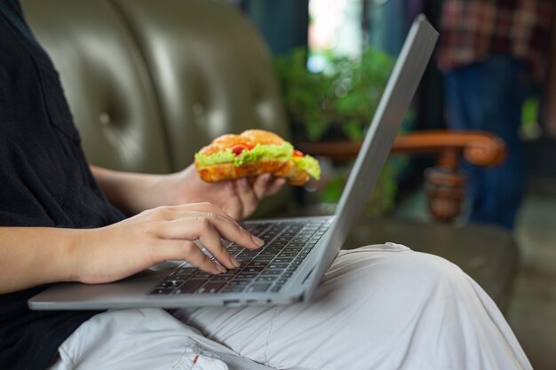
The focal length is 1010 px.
Work out which of the croissant sandwich and the laptop keyboard is closer to the camera.
the laptop keyboard
Tell me the distance between the camera and pixel (13, 173). Report lengths in mm.
920 millimeters
Using depth, how far is pixel (228, 195) from the laptop keyboard @ (252, 262) in mm?
206 millimeters
is pixel (45, 215) behind pixel (228, 195) depth-wise
nope
